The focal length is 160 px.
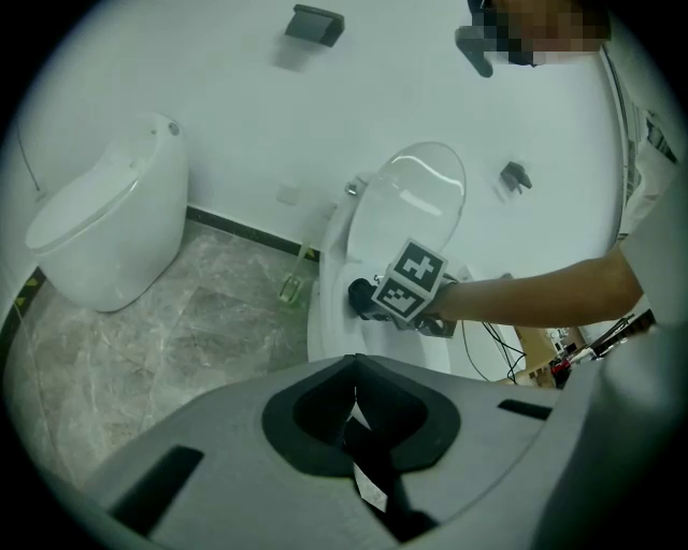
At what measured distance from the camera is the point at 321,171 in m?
0.647

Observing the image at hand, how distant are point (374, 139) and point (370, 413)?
80.8cm

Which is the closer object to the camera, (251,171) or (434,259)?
(434,259)

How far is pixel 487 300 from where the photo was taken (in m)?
0.168

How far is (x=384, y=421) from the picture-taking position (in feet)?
0.245

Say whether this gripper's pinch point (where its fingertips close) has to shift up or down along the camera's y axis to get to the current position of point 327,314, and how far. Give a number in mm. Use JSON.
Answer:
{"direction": "down", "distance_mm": 35}

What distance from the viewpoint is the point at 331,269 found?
0.454 m

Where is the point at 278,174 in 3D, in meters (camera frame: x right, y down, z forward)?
(-0.324, -0.460, 0.642)

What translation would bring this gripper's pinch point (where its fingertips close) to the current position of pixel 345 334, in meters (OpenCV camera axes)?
(-0.017, 0.070, 0.213)

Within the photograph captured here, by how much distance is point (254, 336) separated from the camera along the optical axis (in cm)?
57.7

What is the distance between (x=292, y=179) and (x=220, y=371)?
0.835 m

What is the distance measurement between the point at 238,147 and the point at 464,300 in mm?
951

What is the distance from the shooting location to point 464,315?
0.193m

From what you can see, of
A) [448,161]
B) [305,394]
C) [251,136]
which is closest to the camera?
[305,394]

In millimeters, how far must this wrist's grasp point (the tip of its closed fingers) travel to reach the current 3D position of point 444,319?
185

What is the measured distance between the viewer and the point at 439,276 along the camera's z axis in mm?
188

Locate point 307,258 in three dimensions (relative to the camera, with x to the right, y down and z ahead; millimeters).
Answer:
(-259, -102, 987)

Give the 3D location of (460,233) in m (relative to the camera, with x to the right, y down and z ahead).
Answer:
(0.688, -0.257, 0.885)

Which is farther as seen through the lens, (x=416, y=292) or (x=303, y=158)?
(x=303, y=158)

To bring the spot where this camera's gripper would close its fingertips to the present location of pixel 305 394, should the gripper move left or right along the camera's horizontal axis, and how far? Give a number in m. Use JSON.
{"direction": "left", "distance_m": 0.028}

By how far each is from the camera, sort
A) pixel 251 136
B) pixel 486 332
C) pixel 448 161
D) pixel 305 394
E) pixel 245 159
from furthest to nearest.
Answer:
pixel 486 332 → pixel 245 159 → pixel 251 136 → pixel 448 161 → pixel 305 394

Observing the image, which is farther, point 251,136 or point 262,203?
point 262,203

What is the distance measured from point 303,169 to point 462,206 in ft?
2.152

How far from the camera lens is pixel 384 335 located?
21.66 inches

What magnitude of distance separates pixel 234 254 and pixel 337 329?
0.772 m

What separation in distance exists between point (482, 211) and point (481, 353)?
802 millimetres

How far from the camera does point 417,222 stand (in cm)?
48.6
